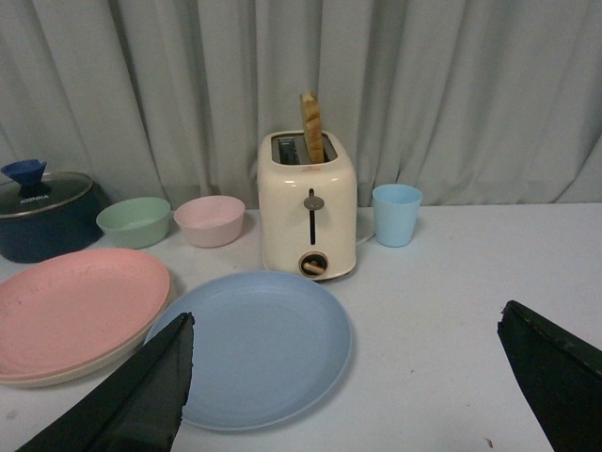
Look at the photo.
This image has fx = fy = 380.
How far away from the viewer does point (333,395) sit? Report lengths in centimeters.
I'd estimate 37.5 cm.
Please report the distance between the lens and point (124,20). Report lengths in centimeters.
Maybe 54.0 cm.
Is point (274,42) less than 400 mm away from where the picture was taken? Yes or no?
No
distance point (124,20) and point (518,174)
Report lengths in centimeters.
Looks like 70.4 cm.
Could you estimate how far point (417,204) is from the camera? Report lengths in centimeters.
Roughly 57.1 cm from the viewpoint.
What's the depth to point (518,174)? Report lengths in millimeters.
686 mm, roughly.
